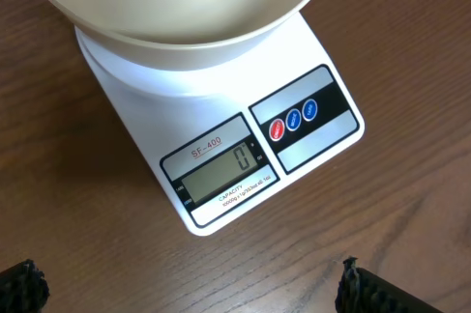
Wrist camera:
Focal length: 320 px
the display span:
2.0 in
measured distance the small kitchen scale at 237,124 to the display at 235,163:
1.1 in
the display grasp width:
0.8 in
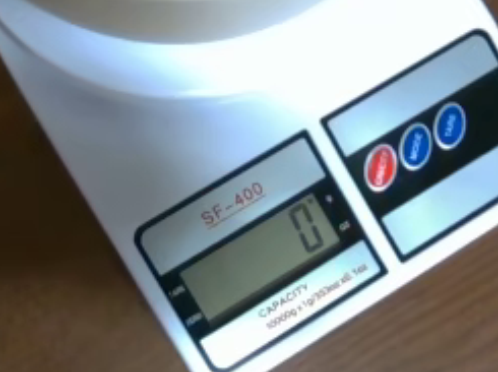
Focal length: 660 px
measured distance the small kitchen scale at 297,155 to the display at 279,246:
1.2 in
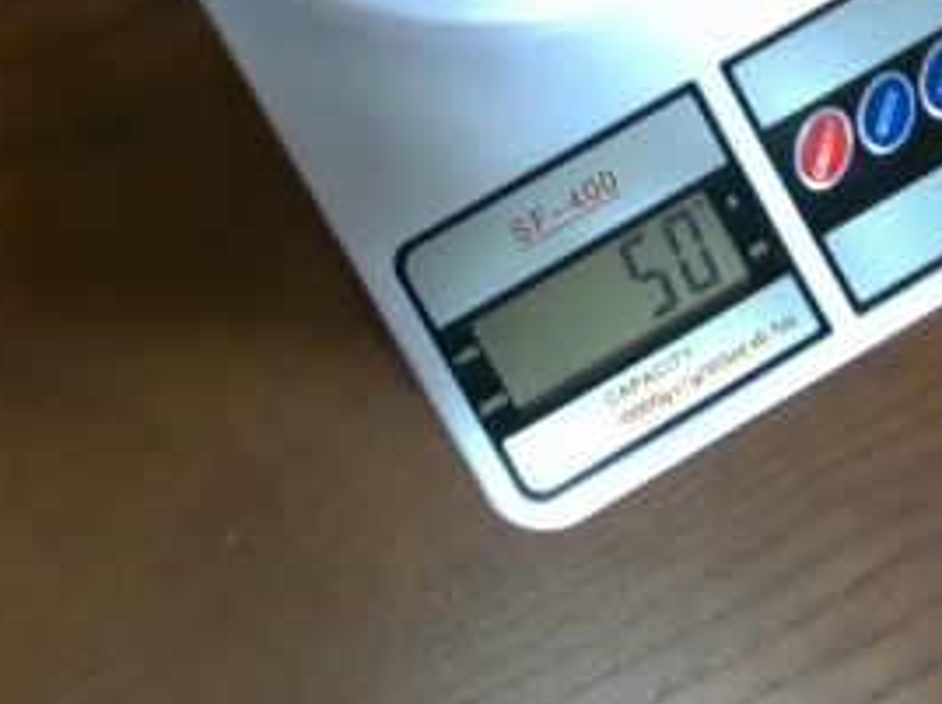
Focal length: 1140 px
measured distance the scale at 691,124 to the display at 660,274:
1.1 in
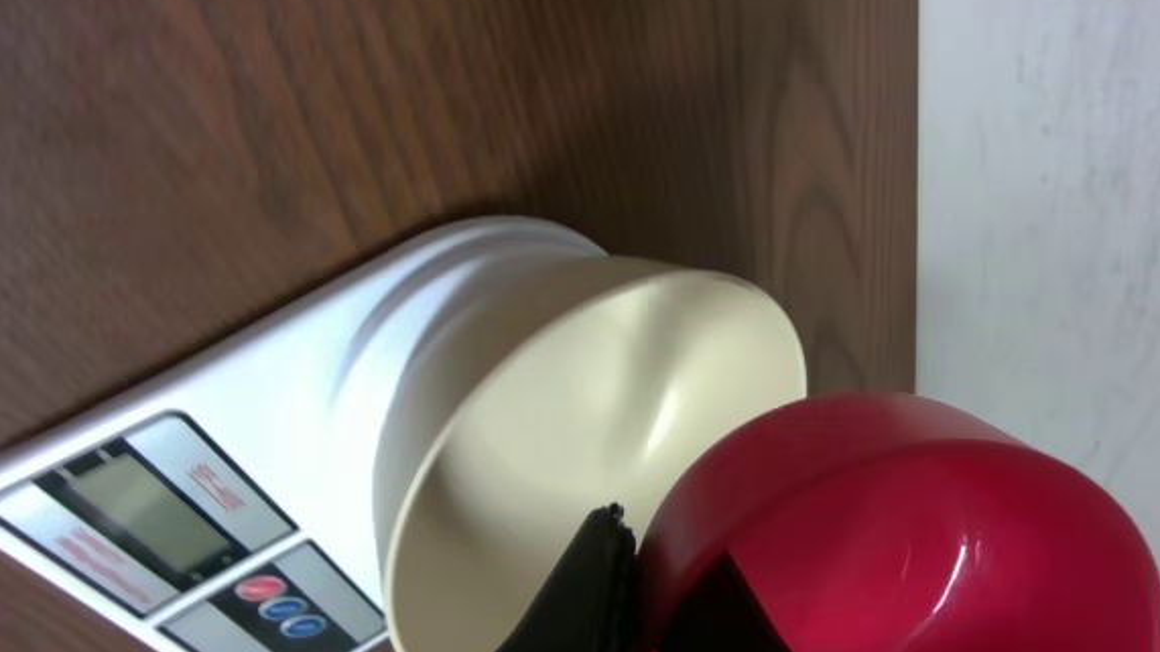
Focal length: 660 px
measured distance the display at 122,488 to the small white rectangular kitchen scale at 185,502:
0.7 in
